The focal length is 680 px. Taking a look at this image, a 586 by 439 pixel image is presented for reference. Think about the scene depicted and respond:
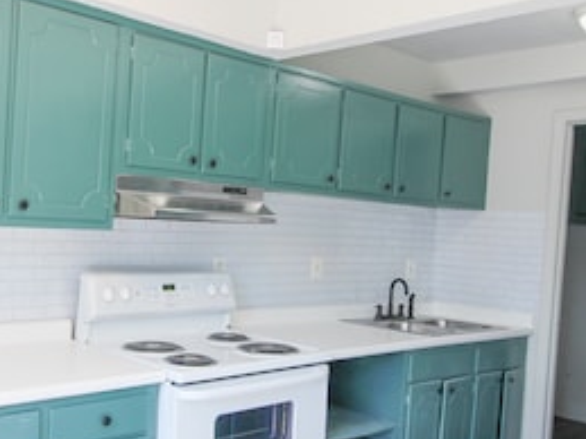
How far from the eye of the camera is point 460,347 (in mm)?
3659

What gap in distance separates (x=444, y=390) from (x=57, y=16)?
8.35ft

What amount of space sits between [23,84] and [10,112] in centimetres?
10

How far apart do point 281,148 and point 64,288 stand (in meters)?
1.16

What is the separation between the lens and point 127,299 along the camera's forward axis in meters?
2.65

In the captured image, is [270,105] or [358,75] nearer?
[270,105]

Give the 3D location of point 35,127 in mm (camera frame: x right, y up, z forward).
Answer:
(-873, 308, 2240)

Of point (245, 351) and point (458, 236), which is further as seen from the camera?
point (458, 236)

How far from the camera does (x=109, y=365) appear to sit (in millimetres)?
2241

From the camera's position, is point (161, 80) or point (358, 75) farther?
point (358, 75)

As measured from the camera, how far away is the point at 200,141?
2.78 metres

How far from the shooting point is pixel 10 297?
2.45m

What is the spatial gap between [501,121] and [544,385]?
1.61 metres

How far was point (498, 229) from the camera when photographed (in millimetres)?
4393

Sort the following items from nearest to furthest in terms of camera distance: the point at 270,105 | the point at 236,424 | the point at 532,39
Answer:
the point at 236,424 → the point at 270,105 → the point at 532,39

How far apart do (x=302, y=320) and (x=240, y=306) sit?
0.46 meters

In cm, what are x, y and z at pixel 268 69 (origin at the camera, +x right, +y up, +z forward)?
(-12, 65, 305)

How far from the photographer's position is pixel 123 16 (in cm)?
247

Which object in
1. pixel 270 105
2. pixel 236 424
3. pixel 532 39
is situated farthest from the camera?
pixel 532 39

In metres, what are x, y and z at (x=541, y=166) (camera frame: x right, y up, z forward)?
(1.44, 0.30, 4.27)

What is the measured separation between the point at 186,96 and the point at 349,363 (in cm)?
168

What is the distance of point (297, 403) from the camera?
2.66 metres

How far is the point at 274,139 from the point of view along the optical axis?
3.10 m
